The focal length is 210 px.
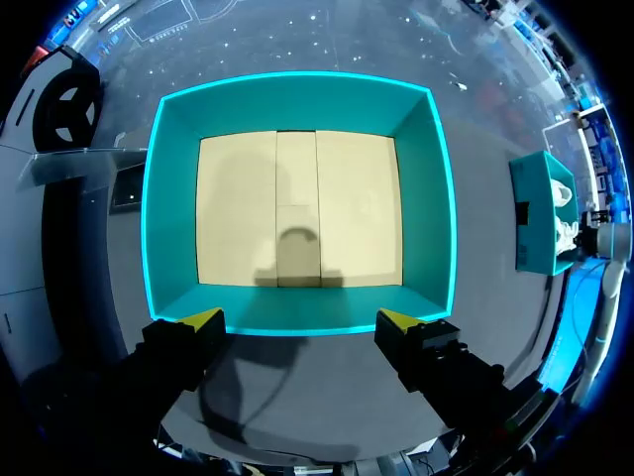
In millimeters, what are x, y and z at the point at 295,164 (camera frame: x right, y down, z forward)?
(-23, -119, 328)

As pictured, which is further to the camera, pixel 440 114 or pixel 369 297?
pixel 440 114

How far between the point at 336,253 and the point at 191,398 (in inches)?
19.41

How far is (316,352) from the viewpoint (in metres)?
0.34

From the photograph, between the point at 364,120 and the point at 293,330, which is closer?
the point at 293,330

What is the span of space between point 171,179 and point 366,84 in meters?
0.29

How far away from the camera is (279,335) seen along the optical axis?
197 mm

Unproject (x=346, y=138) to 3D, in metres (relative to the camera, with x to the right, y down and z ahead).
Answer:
(0.062, -0.170, 0.330)

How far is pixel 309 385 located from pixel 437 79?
0.76 metres

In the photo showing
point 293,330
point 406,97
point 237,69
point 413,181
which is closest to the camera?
point 293,330

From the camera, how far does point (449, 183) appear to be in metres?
0.20

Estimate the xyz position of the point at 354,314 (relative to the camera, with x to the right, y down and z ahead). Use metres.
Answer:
(0.052, 0.090, 0.230)

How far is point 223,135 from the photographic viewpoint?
0.32 m

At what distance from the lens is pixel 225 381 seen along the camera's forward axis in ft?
1.11

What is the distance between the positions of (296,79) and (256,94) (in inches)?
2.35

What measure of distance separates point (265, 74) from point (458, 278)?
1.575ft

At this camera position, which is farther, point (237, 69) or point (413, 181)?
point (237, 69)

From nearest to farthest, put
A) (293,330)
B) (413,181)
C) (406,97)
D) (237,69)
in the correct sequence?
(293,330), (406,97), (413,181), (237,69)

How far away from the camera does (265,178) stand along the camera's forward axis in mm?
326

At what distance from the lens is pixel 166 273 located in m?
0.23

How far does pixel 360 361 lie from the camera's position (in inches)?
13.53

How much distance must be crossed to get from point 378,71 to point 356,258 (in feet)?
1.33

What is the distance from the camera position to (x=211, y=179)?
1.061 ft
